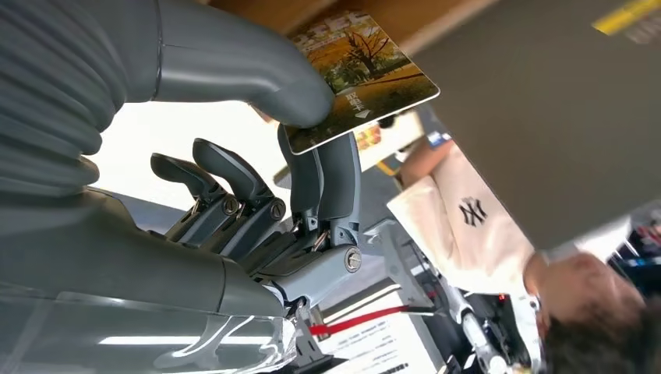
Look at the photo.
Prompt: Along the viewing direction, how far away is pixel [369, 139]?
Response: 53.3 centimeters

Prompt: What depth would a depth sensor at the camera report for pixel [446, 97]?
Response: 34.9 centimeters

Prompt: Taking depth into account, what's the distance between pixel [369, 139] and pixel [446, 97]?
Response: 19.3 centimeters

